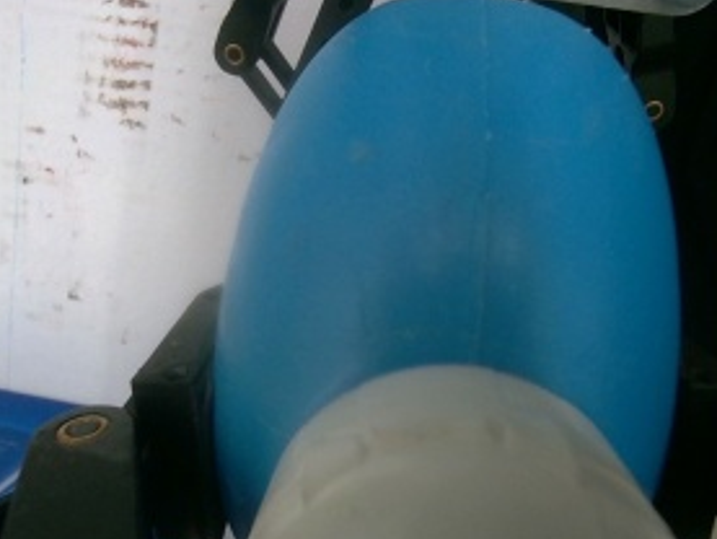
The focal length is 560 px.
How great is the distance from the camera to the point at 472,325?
0.210ft

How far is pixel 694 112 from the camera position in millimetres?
336

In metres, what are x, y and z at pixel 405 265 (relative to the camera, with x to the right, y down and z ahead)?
(0.005, 0.000, 0.066)

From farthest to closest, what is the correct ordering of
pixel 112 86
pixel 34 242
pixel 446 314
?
pixel 34 242 → pixel 112 86 → pixel 446 314

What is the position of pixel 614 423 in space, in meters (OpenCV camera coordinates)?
(0.030, 0.018, 0.066)

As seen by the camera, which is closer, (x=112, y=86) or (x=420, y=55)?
(x=420, y=55)

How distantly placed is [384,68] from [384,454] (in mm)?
49

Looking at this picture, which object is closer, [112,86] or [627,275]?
[627,275]

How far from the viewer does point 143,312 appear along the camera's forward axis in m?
0.362

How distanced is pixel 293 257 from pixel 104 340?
340 millimetres

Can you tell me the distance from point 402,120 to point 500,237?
19 mm

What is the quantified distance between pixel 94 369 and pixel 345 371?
1.172ft

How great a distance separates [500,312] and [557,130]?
0.081ft

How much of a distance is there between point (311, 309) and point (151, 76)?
1.012 feet

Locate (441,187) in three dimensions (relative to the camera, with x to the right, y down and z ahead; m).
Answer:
(0.010, -0.010, 0.068)

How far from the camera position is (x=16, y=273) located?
14.12 inches

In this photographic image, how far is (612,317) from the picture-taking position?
67mm

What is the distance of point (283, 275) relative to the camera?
0.071 metres

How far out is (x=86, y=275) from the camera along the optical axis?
358 mm

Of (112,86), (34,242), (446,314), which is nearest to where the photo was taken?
(446,314)

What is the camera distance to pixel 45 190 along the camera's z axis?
0.346 meters

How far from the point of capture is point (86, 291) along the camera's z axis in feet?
1.181

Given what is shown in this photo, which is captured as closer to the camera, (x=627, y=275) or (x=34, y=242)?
(x=627, y=275)
